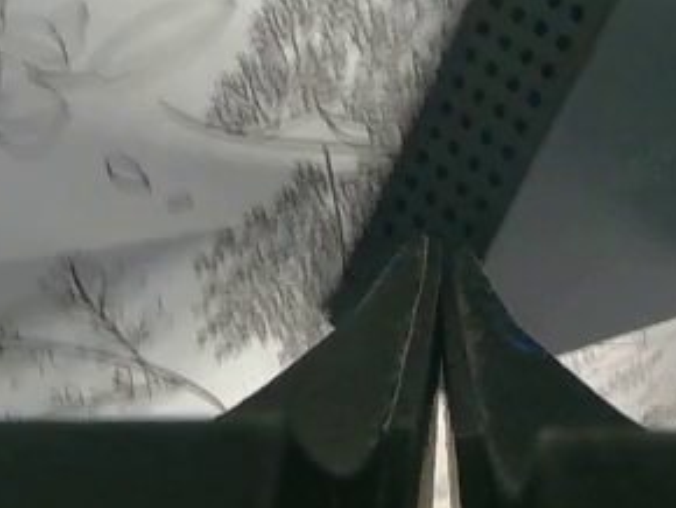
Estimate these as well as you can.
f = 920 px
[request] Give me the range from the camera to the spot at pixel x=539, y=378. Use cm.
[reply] Maybe 8.9 cm.
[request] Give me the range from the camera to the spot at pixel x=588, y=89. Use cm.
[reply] Maybe 14.2 cm.
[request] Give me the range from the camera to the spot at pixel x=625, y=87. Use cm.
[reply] Maybe 15.0 cm.
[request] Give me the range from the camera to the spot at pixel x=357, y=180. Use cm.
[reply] Maybe 15.9 cm.
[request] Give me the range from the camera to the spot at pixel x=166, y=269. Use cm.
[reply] Maybe 14.3 cm.
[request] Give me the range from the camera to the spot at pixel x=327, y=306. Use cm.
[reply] Maybe 17.7 cm.
